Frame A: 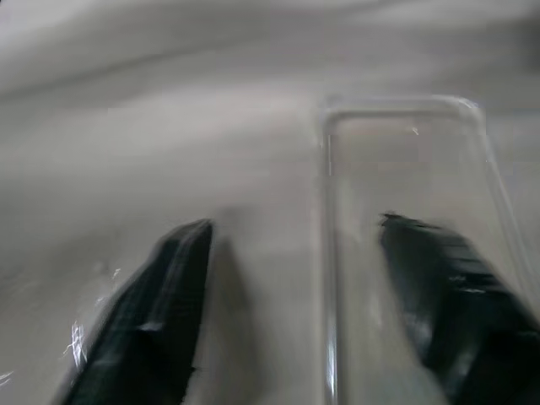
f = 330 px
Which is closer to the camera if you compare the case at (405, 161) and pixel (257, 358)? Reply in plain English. Pixel (257, 358) is nearer the lens.
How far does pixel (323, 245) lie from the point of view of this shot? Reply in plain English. It's about 105 mm away.
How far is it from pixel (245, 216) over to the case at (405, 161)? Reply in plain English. Estimated: 62 mm.
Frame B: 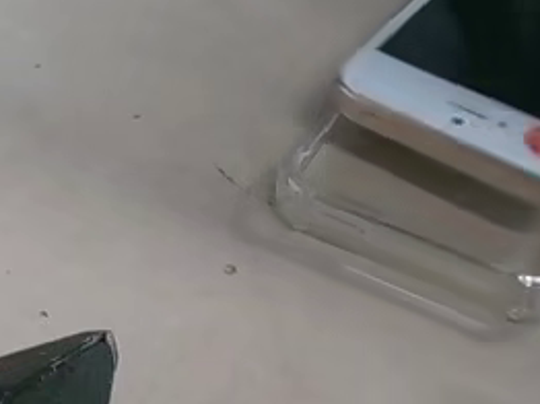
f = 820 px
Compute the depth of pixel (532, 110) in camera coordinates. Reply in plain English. Estimated at 162 mm.
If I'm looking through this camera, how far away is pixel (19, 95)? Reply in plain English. 176 mm or so.
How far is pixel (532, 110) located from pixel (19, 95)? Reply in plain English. Approximately 105 mm.
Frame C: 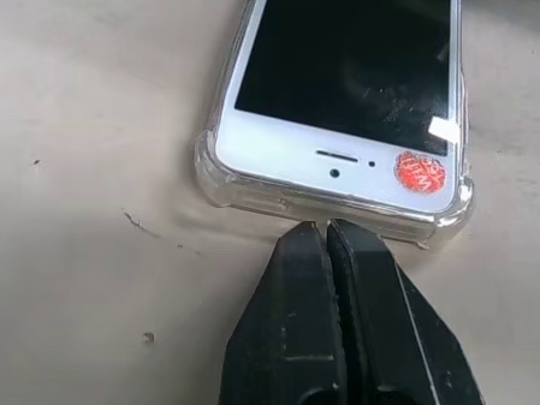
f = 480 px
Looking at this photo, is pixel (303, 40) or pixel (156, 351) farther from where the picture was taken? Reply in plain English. I'd go with pixel (303, 40).
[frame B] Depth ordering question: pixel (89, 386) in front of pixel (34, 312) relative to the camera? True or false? true
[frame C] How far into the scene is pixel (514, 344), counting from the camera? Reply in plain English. It's roughly 100 mm from the lens.
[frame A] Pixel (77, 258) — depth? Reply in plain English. Depth: 103 mm.
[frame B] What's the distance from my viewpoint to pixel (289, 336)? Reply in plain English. 136 mm or so.
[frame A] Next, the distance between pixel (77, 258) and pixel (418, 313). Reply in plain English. They're about 98 mm apart.
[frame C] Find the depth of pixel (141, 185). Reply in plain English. The camera is 111 mm from pixel (141, 185).
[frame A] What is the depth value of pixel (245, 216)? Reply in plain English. 110 mm.
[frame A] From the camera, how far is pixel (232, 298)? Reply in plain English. Roughly 97 mm.
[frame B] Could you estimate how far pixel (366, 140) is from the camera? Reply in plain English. About 167 mm.
